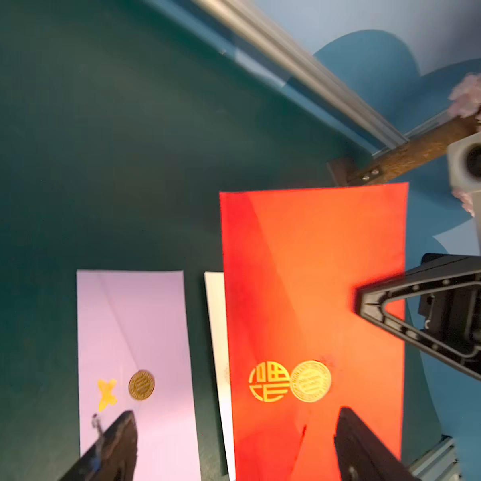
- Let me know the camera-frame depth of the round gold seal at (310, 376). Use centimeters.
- 15.4 cm
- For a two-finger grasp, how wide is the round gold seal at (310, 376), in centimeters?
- 2.4 cm
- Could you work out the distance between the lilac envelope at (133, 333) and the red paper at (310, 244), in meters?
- 0.207 m
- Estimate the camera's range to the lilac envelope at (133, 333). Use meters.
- 0.274 m
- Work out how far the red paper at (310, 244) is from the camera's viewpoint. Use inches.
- 5.8 in
